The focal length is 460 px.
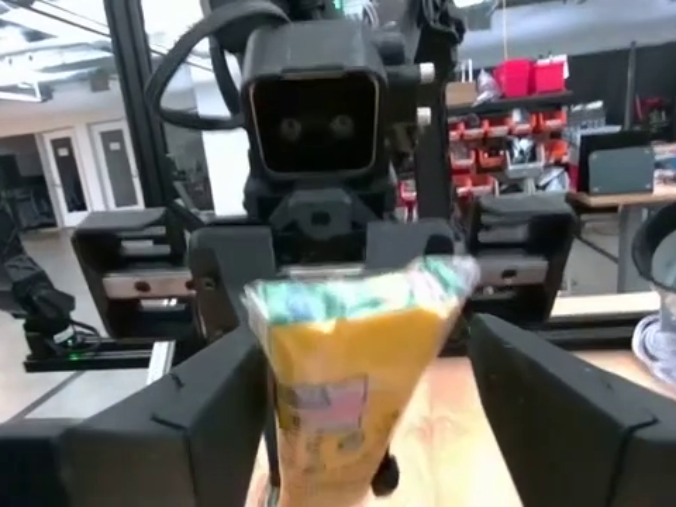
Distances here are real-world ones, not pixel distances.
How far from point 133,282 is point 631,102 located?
14.897 ft

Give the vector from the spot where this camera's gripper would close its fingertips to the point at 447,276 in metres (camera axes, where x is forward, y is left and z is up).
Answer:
(-0.025, -0.012, 0.015)

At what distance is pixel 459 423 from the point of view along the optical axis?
0.455 m

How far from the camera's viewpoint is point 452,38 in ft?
1.526

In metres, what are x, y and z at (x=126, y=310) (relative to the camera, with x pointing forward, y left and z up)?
(0.192, 0.090, -0.024)

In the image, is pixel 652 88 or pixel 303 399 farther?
pixel 652 88

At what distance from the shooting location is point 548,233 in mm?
175

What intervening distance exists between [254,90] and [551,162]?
2.114m

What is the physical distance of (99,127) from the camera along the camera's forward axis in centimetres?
471.0

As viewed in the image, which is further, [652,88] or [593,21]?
[593,21]

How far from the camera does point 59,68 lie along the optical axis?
14.805 feet

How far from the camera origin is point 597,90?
3.821 m

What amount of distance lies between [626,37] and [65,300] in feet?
15.752

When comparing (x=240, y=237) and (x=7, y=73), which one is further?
(x=7, y=73)

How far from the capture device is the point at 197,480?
0.062 metres

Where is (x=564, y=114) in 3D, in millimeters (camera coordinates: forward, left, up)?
(1961, -961, 590)

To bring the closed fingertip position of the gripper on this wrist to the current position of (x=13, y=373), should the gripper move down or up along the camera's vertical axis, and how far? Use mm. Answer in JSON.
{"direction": "down", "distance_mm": 705}

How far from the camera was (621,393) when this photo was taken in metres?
0.068

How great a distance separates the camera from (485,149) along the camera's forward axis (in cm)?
204.4

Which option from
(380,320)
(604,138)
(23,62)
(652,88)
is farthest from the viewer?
(23,62)

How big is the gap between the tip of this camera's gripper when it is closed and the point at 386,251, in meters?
0.047

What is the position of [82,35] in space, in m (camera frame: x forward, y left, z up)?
(4.264, 2.439, 2.074)

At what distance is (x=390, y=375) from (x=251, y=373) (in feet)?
0.086

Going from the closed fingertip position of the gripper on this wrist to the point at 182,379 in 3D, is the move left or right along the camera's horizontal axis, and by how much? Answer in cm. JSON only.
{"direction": "left", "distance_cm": 3.2}

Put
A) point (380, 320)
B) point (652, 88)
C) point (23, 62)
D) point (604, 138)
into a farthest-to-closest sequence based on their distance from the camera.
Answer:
point (23, 62) > point (652, 88) > point (604, 138) > point (380, 320)

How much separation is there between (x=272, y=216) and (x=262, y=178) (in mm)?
15

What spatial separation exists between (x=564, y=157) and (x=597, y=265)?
161.2 cm
